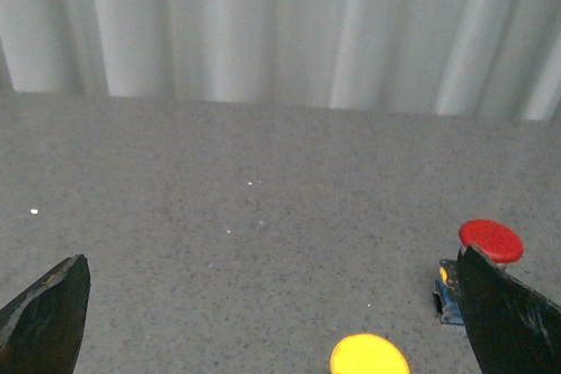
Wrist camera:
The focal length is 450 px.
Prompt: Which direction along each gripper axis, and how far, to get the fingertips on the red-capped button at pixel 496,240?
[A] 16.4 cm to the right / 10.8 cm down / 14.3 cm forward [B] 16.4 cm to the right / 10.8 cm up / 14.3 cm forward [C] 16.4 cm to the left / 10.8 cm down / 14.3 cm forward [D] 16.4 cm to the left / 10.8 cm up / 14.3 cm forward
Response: A

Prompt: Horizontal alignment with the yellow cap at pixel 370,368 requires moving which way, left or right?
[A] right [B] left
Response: A

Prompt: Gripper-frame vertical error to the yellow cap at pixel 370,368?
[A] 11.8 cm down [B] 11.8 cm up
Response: A

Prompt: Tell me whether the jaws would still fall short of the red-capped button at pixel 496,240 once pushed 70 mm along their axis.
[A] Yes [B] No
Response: A

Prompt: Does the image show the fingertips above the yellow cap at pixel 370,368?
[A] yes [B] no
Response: A

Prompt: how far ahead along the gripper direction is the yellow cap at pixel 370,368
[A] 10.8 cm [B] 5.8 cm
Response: B

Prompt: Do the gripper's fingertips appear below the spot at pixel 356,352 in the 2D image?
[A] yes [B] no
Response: B

